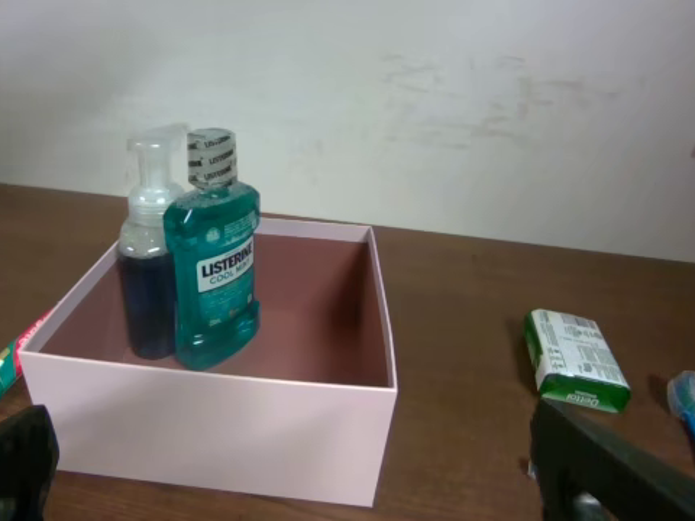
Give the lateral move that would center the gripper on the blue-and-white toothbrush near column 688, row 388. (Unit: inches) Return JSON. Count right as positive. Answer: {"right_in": 12}
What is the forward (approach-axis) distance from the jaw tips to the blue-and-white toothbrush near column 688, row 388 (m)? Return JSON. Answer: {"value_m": 0.20}
